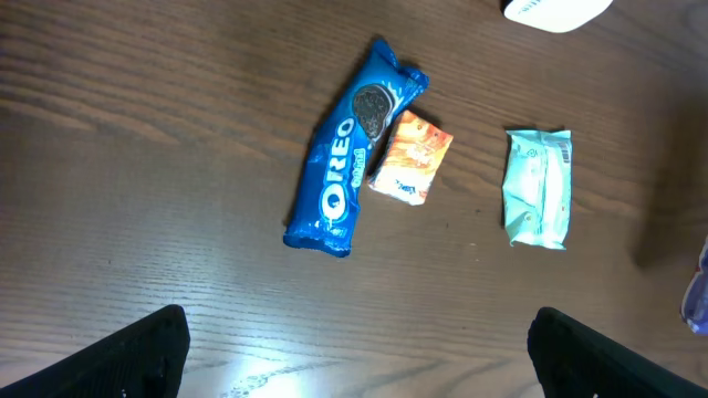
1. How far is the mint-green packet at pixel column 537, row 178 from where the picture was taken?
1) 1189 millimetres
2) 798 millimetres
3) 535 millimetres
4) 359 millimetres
4
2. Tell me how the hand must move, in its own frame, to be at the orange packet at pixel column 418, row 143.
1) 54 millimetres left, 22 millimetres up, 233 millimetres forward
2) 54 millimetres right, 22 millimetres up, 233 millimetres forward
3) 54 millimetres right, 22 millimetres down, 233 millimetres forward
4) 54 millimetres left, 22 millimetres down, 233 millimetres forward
3
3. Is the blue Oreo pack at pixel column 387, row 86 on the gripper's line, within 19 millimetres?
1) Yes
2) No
2
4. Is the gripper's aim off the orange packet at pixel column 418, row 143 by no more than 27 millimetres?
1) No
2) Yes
1
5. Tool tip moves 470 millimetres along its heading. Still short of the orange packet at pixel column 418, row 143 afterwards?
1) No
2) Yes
1
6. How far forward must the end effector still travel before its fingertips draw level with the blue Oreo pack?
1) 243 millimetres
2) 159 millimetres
1
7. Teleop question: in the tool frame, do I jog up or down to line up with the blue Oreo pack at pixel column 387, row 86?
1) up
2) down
1
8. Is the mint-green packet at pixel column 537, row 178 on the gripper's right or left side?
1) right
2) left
1
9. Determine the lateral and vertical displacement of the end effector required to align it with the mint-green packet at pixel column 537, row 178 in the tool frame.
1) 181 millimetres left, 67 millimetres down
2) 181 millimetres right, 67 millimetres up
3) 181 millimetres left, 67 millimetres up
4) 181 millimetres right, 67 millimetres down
4
